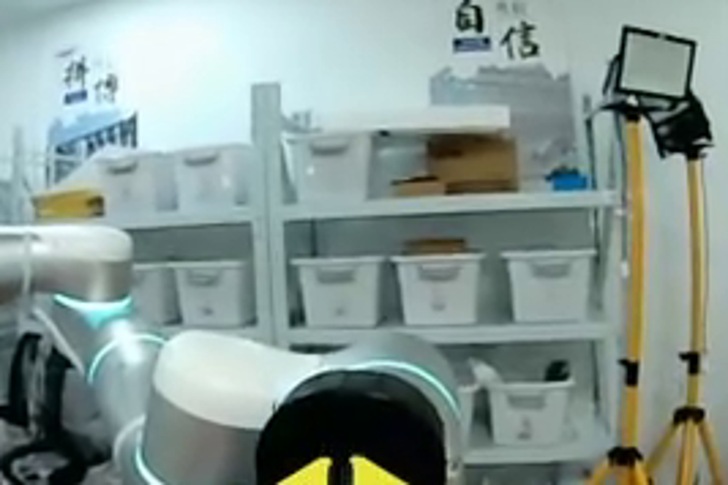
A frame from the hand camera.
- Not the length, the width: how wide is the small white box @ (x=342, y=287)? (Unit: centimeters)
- ~25.9 cm.
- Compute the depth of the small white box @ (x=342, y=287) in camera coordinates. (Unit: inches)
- ~73.8 in.
